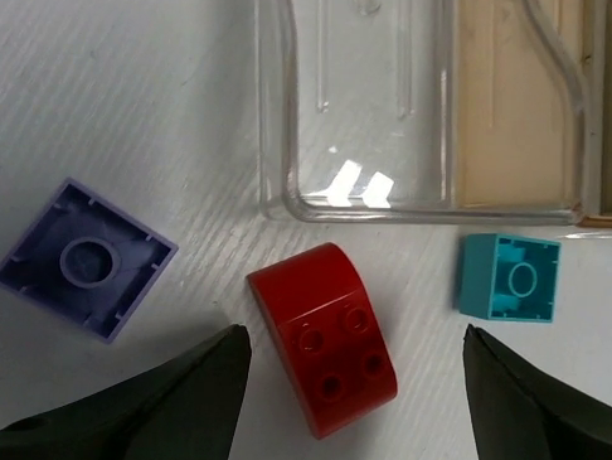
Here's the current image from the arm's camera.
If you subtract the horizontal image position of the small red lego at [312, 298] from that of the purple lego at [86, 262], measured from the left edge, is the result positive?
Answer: No
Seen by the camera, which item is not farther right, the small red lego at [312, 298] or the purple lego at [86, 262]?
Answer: The purple lego
